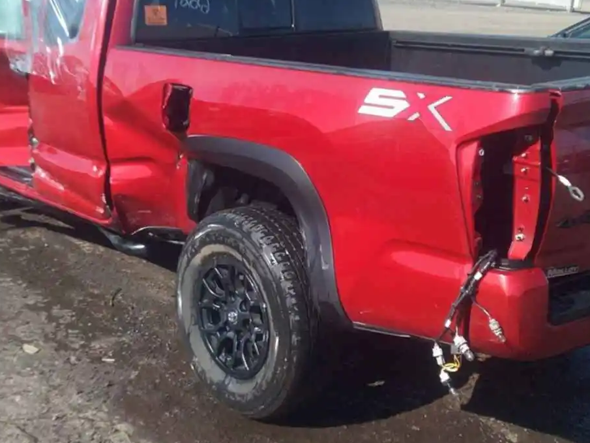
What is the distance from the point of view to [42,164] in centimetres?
488

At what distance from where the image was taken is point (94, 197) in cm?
450

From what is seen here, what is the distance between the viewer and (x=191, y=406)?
12.8 ft

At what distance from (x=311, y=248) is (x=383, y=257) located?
368 mm

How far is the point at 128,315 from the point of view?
4795mm

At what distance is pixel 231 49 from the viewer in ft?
15.2

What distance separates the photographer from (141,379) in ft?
13.5

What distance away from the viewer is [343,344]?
14.5ft

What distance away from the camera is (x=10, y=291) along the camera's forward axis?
5095 millimetres

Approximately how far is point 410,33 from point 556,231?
2.89 m

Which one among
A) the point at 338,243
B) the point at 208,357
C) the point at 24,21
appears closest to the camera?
the point at 338,243

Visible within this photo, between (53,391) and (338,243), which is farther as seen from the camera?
(53,391)

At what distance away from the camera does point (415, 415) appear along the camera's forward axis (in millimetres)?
3853

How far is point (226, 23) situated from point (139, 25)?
536mm

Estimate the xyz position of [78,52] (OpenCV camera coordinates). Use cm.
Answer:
(-104, -81, 434)

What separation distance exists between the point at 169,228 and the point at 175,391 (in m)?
0.76

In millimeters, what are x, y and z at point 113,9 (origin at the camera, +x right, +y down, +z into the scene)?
(-847, -992, 4228)

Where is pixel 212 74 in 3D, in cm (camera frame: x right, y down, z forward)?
(-33, -60, 369)

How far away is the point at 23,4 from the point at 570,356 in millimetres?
3408

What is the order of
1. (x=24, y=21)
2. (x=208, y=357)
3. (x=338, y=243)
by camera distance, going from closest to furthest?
(x=338, y=243) < (x=208, y=357) < (x=24, y=21)

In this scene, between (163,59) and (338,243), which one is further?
(163,59)

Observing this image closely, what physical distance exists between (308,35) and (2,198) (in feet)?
8.15

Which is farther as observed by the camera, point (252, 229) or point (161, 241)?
point (161, 241)
